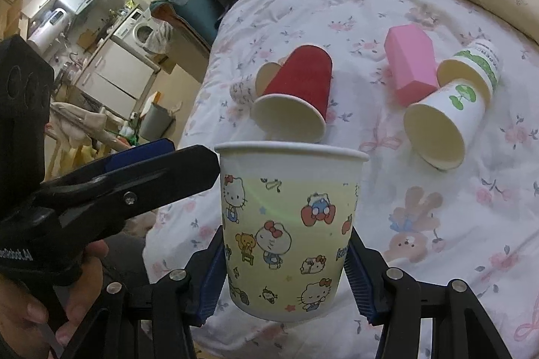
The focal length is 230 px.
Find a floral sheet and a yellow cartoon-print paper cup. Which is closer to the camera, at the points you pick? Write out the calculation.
Floral sheet: at (439, 213), depth ≈ 17.7 cm
Yellow cartoon-print paper cup: at (288, 196), depth ≈ 7.4 cm
Depths: 7.4 < 17.7
Closer to the camera: yellow cartoon-print paper cup
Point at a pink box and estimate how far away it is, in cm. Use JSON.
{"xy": [408, 46], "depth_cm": 20.6}
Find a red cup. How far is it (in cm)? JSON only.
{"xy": [292, 107], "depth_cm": 23.1}
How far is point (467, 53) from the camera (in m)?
0.16
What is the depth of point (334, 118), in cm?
28.0
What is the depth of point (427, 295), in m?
0.06
